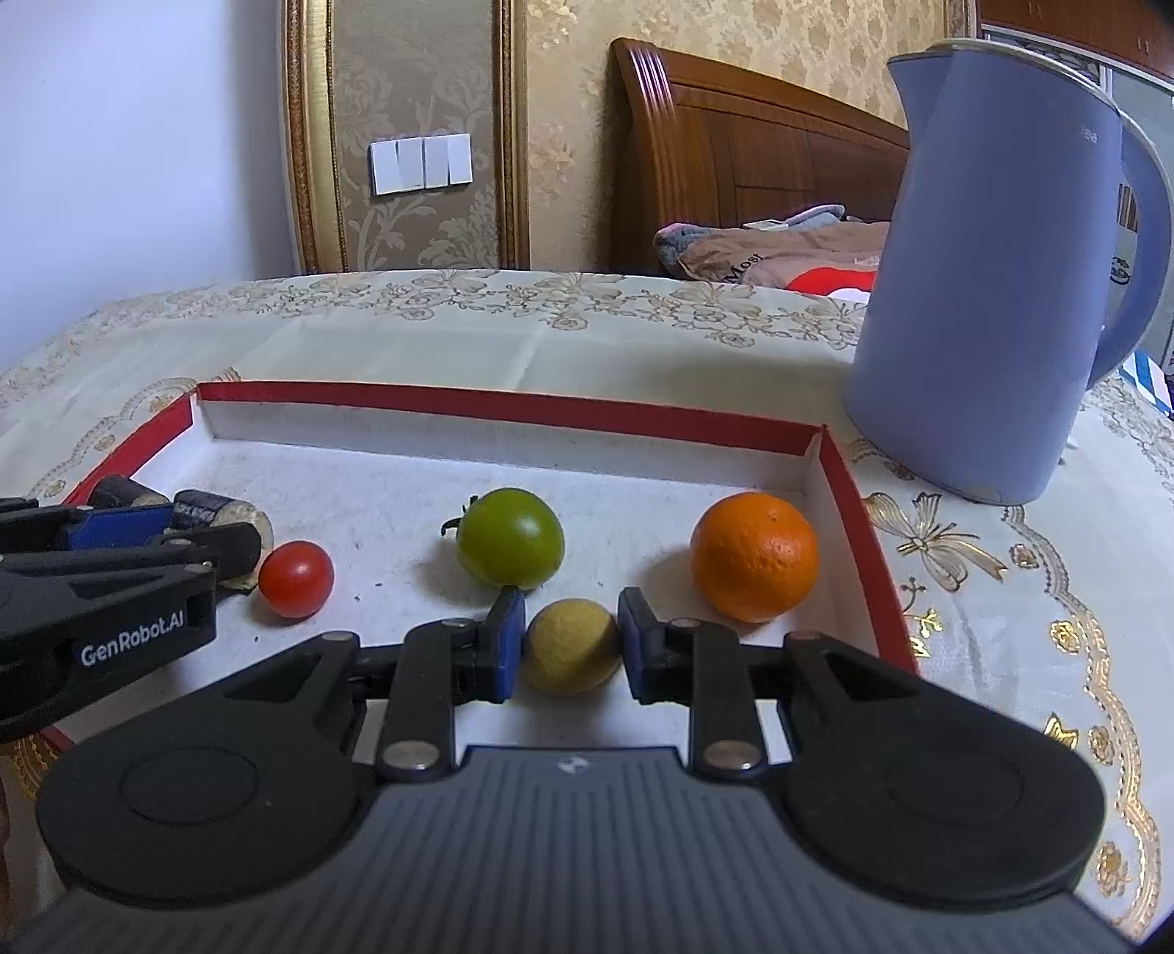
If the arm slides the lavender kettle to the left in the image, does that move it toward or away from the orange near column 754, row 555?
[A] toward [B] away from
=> [A] toward
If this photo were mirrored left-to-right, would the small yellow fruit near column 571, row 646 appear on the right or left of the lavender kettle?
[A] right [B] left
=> [A] right
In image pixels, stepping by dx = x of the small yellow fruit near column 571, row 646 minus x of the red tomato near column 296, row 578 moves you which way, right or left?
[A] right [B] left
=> [A] right
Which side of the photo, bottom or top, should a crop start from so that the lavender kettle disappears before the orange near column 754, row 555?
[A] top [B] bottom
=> [A] top
